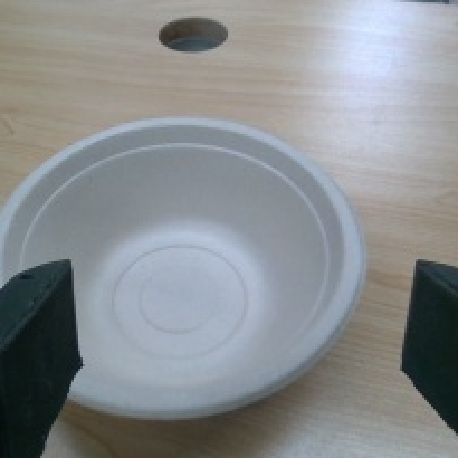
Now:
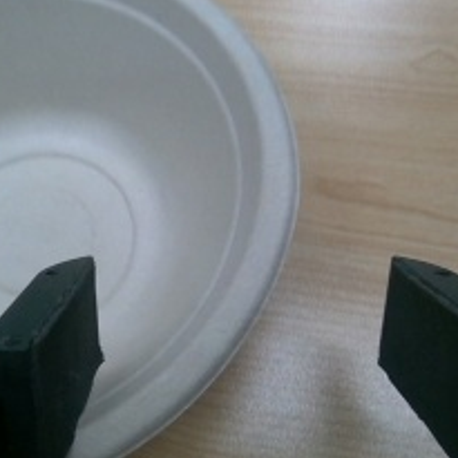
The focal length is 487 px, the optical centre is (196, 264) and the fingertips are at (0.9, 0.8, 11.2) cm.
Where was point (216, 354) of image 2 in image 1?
[302, 360]
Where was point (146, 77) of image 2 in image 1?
[260, 197]
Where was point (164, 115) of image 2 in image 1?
[270, 221]
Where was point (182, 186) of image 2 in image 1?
[280, 268]
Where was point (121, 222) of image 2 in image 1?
[237, 291]
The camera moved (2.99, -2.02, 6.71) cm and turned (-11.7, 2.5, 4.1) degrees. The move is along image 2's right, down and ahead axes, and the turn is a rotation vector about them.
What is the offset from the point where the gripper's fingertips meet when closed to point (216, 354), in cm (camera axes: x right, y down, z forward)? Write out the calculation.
In image 1: (302, 360)
Lens distortion: small
Without the rotation = (302, 360) rotated by (11.7, -2.5, -4.1) degrees = (281, 252)
Parallax in y = 252 - 354 = -102 px
Pixels from centre = 252 - 264 = -12 px
Depth = (focal length * move down - pixels from centre * move ahead) / parallax = (487 * (-2.02) - (-12) * 6.71) / (-102) = (-983.74 - (-80.52)) / (-102) = -903.22 / (-102) = 8.9 cm
Right of the camera = (x - centre x) * depth / focal length = (216 - 196) * 8.9 / 487 = 0.4 cm
Down from the camera = (y - centre y) * depth / focal length = (354 - 264) * 8.9 / 487 = 1.6 cm
From the fingertips = (right, down, depth) - fingertips = (0.4, 1.6, 8.9) - (0.9, 0.8, 11.2) = (-0.5, 0.8, -2.3) cm
Would closing now pinch that exact spot? maybe
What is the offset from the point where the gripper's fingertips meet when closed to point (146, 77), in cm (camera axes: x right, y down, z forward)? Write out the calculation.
In image 1: (260, 197)
Lens distortion: small
Without the rotation = (260, 197) rotated by (11.7, -2.5, -4.1) degrees = (232, 88)
Parallax in x = 232 - 146 = 86 px
Pixels from centre = 232 - 196 = 36 px
Depth = (focal length * move right - pixels from centre * move ahead) / parallax = (487 * 2.99 - 36 * 6.71) / 86 = (1456.13 - 241.56) / 86 = 1214.57 / 86 = 14.1 cm
Right of the camera = (x - centre x) * depth / focal length = (146 - 196) * 14.1 / 487 = -1.4 cm
Down from the camera = (y - centre y) * depth / focal length = (77 - 264) * 14.1 / 487 = -5.4 cm
From the fingertips = (right, down, depth) - fingertips = (-1.4, -5.4, 14.1) - (0.9, 0.8, 11.2) = (-2.3, -6.2, 2.9) cm
Would closing now pinch that exact spot? no
